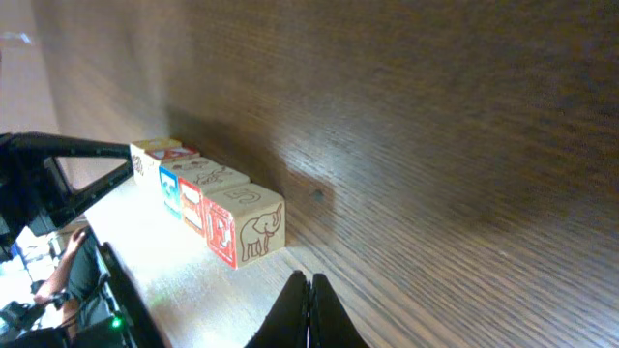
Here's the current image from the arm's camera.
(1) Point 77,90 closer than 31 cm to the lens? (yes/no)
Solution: No
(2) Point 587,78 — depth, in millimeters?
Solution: 70 mm
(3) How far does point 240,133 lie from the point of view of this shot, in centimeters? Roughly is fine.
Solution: 18 cm
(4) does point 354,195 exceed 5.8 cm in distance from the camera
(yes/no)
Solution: Yes
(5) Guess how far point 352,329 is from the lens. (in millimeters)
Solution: 61 mm
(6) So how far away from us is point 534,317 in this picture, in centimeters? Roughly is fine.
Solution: 9 cm
